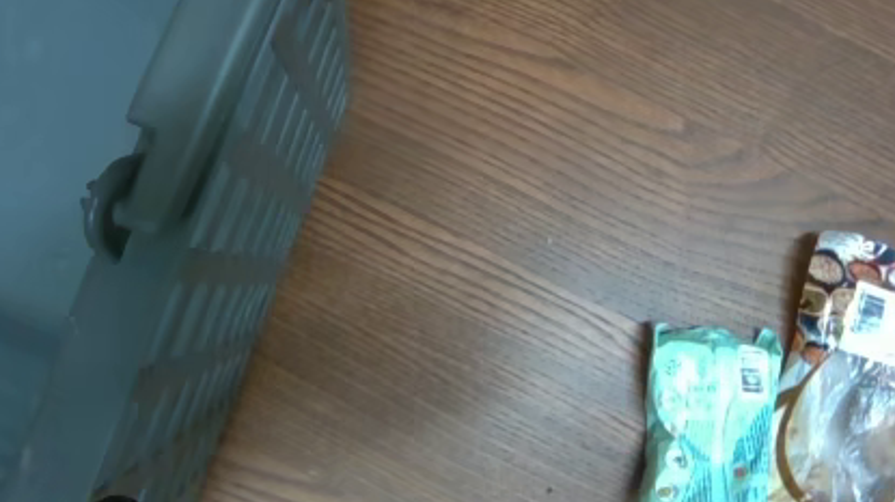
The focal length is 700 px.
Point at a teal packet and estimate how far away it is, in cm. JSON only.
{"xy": [710, 388], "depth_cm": 38.9}
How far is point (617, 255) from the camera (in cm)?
41.2
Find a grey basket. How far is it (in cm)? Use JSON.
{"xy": [54, 39], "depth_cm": 38.2}
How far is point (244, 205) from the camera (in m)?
0.24
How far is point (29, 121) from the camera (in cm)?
37.8
